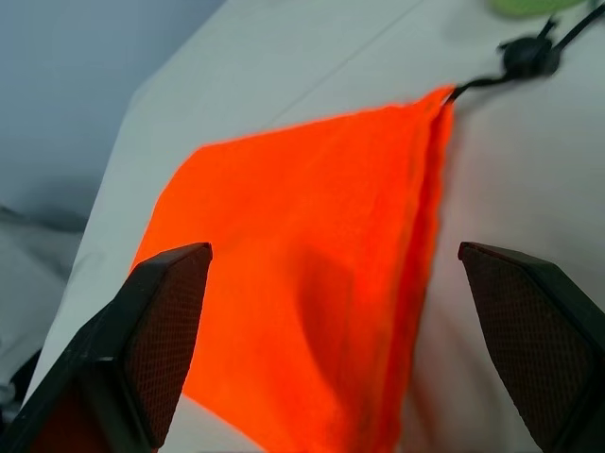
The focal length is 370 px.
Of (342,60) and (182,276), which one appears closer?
(182,276)

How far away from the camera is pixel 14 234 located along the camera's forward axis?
31.31 inches

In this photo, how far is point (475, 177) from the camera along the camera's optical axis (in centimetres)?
13.8

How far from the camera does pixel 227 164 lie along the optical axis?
26.4cm

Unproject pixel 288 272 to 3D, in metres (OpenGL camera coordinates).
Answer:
(-0.006, -0.019, -0.161)

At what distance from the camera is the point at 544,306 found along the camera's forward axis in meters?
0.068

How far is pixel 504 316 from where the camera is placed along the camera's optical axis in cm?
8.1

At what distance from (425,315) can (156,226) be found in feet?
0.763

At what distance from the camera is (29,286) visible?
2.629ft

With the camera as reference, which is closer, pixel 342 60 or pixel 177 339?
pixel 177 339

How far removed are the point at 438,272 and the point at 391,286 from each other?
0.016 m

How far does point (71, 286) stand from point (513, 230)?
1.318 ft

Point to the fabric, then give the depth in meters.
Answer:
(302,284), 0.154 meters

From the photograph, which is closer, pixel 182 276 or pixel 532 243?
pixel 182 276

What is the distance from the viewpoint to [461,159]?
146 mm

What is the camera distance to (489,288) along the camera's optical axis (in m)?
0.088

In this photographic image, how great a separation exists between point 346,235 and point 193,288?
80mm

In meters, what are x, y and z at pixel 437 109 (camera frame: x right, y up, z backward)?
(0.054, 0.048, -0.151)
